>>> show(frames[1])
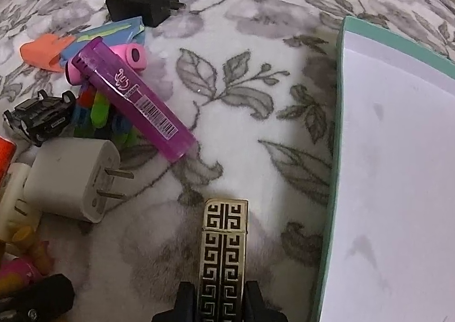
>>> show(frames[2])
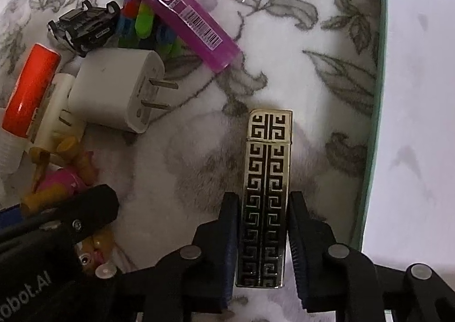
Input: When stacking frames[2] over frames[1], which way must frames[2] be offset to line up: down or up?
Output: down
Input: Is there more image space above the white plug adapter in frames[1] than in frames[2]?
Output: yes
